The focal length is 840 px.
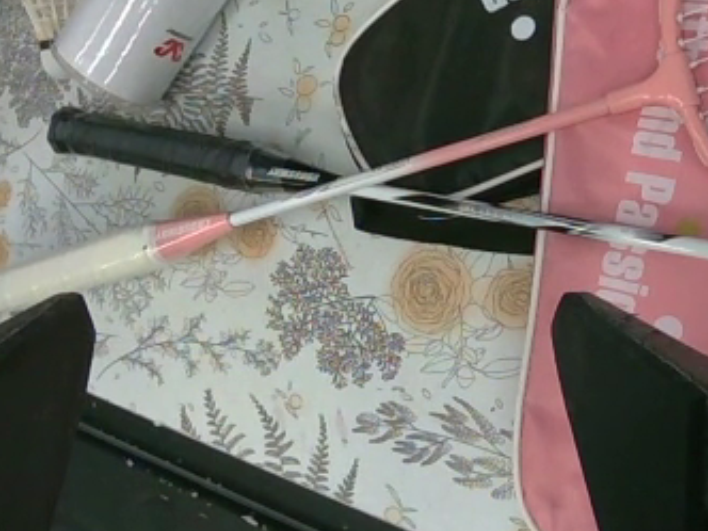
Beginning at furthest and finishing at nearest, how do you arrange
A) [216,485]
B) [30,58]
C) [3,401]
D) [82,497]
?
[30,58], [82,497], [216,485], [3,401]

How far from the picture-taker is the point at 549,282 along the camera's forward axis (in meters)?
0.337

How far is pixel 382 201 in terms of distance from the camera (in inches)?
14.73

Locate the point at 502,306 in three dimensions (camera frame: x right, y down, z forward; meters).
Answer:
(0.065, 0.017, 0.371)

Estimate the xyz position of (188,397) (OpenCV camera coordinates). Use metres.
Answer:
(-0.090, 0.071, 0.456)

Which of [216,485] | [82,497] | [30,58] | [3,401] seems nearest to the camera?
[3,401]

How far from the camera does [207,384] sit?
450mm

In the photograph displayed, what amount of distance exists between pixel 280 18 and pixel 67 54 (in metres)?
0.115

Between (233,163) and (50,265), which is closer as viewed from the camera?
(233,163)

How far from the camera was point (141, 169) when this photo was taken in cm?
45.7

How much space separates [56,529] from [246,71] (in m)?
0.289

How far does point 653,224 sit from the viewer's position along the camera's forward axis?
31.9 cm

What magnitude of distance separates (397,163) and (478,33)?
70 millimetres

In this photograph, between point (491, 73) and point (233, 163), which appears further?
point (233, 163)

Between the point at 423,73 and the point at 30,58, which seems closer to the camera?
the point at 423,73

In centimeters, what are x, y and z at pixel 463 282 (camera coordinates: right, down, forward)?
(4.9, 0.7, 38.1)

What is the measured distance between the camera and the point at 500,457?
368 mm

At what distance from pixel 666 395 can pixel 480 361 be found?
272 mm

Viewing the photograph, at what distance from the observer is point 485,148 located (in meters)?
0.345

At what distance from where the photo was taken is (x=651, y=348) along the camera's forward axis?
11.5 cm

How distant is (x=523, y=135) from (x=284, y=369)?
0.172m

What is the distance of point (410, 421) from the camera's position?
390 mm

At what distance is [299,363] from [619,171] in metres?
0.183
